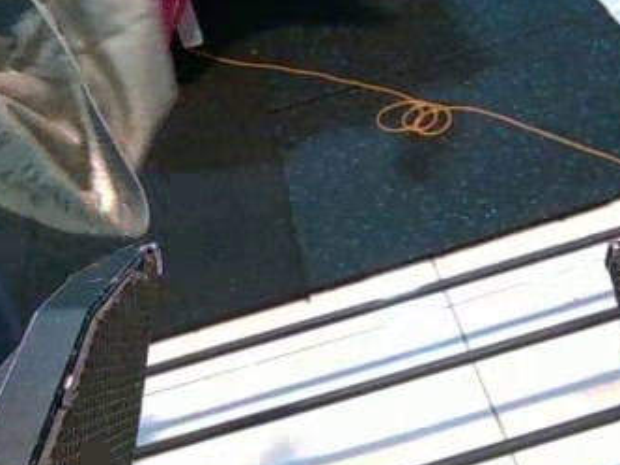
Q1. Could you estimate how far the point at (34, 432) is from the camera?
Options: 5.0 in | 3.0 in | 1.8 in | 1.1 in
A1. 3.0 in

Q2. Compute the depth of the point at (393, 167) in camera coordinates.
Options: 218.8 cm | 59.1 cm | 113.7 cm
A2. 113.7 cm

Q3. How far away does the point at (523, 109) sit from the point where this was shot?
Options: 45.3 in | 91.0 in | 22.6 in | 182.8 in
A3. 45.3 in

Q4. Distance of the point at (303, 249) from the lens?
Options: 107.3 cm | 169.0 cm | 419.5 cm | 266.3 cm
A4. 107.3 cm

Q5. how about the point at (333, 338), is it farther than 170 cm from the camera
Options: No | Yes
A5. No

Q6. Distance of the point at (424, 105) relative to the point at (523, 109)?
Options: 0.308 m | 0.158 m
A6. 0.158 m

